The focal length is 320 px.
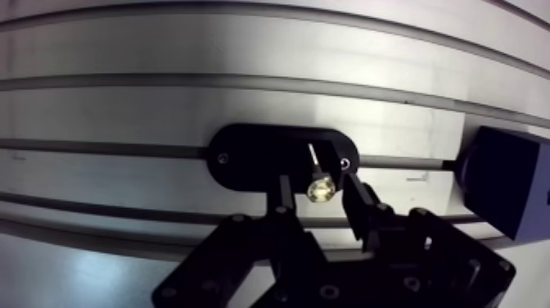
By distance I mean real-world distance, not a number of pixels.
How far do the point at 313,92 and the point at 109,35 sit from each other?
0.488 feet

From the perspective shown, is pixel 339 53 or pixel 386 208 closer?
pixel 386 208

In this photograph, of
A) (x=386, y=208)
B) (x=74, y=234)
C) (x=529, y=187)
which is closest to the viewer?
(x=386, y=208)

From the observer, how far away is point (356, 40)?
199mm

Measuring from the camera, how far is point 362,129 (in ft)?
0.71

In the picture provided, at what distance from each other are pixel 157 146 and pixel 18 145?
13.3 centimetres

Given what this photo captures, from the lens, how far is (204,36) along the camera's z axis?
19.4 centimetres

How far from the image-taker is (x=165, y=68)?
0.648 ft

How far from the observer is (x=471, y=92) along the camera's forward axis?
212mm

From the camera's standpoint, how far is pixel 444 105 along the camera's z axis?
0.727ft

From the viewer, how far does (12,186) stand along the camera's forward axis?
0.691ft

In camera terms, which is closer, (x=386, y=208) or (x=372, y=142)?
(x=386, y=208)

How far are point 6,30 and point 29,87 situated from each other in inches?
2.26

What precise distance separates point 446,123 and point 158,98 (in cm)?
21.7

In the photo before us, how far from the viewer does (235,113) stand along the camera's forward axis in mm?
208

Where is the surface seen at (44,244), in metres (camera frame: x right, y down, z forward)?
(-0.187, 0.075, 0.213)

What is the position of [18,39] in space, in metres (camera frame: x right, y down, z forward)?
(-0.195, -0.094, 0.181)

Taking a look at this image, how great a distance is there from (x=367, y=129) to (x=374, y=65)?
4.7 cm

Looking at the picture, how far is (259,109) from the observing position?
20.9 centimetres

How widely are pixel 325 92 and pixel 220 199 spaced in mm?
106

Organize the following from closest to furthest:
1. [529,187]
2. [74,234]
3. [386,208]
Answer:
[386,208] < [529,187] < [74,234]

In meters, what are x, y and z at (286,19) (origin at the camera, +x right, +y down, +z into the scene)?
(0.015, -0.091, 0.193)

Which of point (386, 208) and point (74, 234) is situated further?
point (74, 234)
